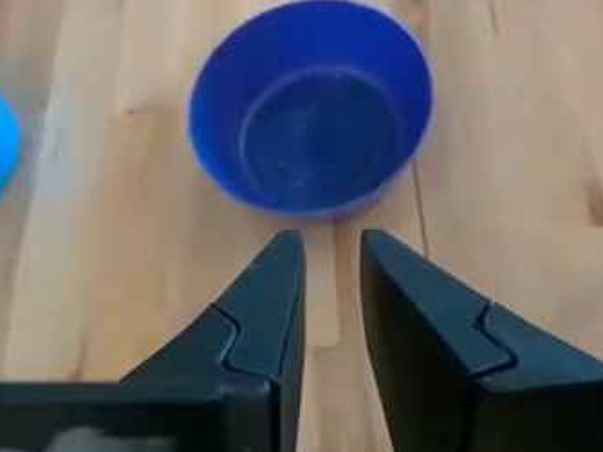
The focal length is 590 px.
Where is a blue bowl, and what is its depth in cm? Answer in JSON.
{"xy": [311, 109], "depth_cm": 33.0}
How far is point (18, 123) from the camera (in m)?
0.37
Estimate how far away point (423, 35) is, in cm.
33.7
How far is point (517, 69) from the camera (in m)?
0.32
